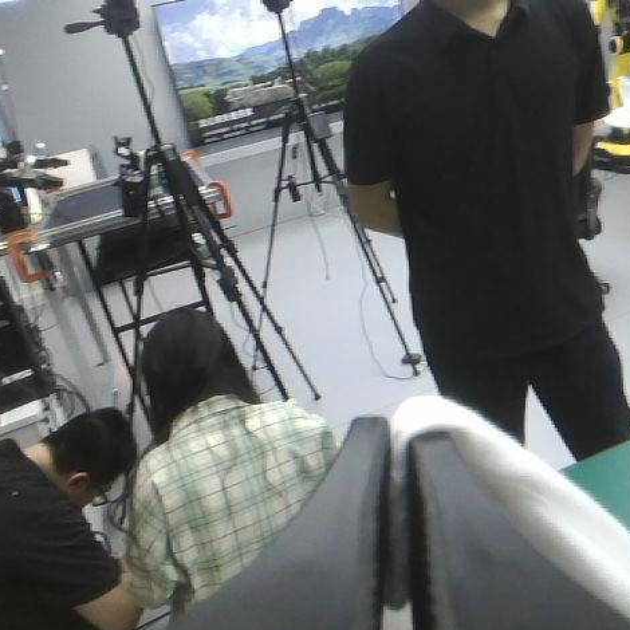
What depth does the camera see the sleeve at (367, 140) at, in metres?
Somewhere near 1.060 m.
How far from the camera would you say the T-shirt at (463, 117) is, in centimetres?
Around 101.5 cm.
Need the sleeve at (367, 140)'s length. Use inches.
I'd say 8.0 in.
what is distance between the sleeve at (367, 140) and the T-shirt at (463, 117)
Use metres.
Roughly 0.156 m in a straight line.
